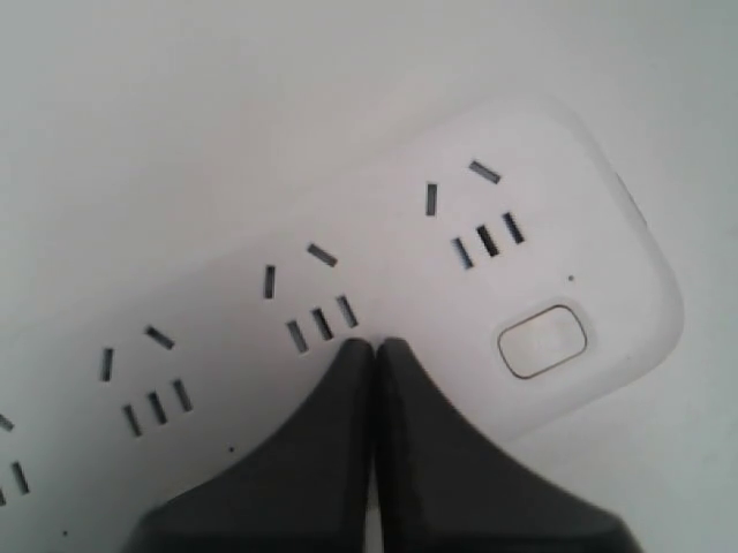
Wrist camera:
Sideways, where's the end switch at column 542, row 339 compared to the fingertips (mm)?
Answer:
Right 37 mm.
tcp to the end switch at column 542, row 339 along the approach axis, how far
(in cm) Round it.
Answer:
~1 cm.
